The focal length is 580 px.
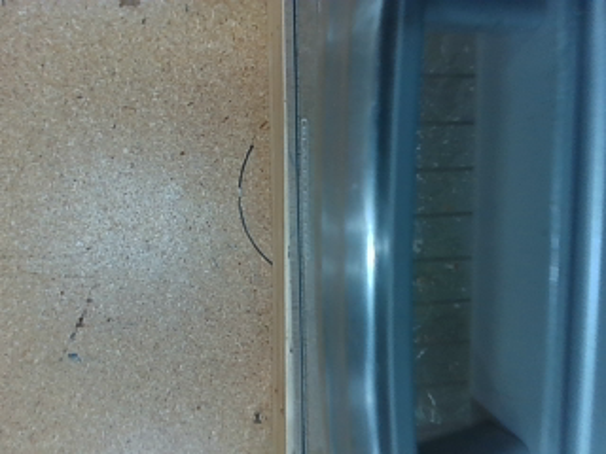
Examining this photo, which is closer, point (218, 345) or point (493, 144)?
point (493, 144)

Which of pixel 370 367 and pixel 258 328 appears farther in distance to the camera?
pixel 258 328

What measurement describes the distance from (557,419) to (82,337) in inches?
11.49

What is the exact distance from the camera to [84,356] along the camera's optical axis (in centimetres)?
34.9

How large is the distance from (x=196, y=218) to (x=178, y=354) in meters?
0.09

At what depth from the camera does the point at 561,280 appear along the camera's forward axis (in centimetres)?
12.3

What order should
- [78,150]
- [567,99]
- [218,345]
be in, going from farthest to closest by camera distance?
[218,345], [78,150], [567,99]

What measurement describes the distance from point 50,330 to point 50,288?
2.5 cm

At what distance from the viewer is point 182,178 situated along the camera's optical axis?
1.123ft

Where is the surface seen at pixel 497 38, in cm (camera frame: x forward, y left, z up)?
(12.3, -3.9, 3.9)

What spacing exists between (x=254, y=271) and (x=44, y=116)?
14.8 centimetres

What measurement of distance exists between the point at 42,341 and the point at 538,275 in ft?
1.00

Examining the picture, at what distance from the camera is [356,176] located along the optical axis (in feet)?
0.32

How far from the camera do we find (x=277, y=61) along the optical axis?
342 millimetres

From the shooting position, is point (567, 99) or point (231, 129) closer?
point (567, 99)

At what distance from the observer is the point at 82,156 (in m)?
0.33

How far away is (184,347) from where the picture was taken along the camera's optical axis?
35.9 cm

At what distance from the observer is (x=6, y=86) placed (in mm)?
317

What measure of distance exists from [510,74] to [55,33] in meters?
0.27

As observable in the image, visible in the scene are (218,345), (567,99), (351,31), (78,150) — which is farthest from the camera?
(218,345)

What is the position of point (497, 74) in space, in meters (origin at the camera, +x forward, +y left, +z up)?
(0.128, -0.041, 0.033)

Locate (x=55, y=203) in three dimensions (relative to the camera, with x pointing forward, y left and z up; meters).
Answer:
(0.331, 0.146, 0.012)

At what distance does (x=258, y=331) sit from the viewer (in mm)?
367
